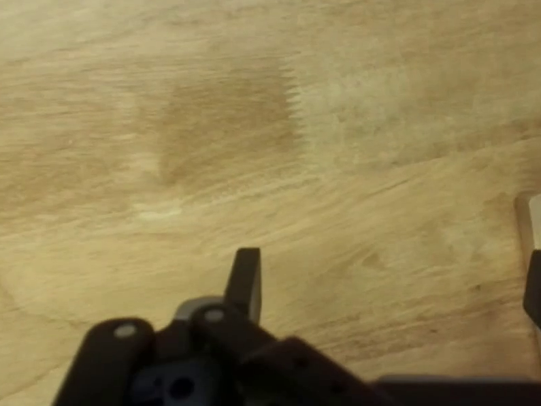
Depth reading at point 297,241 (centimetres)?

The range from the camera to point 297,241 is 19.5 cm.

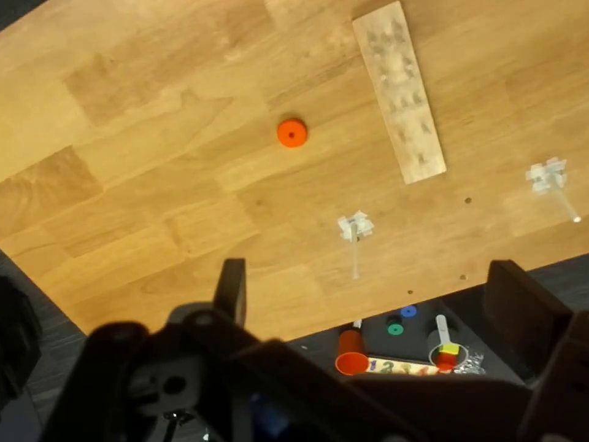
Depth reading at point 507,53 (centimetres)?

The range from the camera to point 507,53 is 51.4 cm.

